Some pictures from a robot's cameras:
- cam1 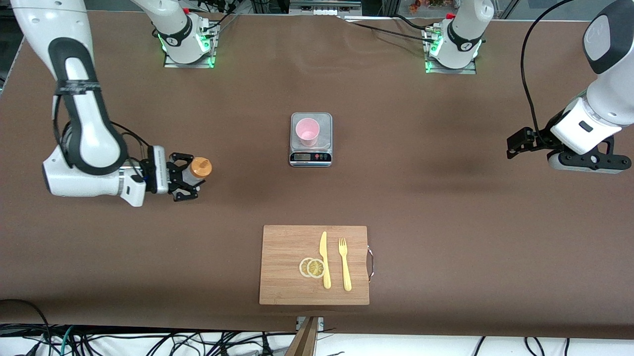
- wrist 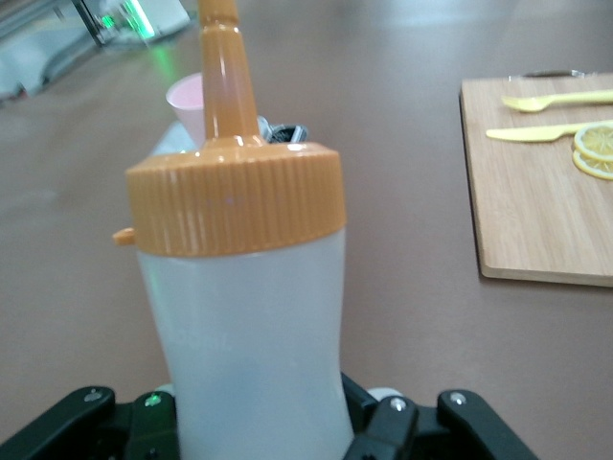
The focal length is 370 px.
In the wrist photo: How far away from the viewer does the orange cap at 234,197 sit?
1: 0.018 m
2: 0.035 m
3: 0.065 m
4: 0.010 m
3: 0.065 m
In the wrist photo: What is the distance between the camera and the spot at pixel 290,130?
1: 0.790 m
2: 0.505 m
2: 0.505 m
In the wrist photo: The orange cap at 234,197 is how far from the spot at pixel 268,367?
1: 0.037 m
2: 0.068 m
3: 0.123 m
1: 0.037 m
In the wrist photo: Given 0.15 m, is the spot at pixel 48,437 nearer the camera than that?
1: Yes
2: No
1: Yes
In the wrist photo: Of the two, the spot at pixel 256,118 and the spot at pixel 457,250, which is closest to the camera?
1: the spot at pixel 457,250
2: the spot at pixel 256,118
2: the spot at pixel 256,118
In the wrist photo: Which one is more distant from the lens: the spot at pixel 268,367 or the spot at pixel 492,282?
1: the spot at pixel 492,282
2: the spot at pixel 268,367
1: the spot at pixel 492,282
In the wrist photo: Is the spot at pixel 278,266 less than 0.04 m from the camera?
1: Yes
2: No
2: No
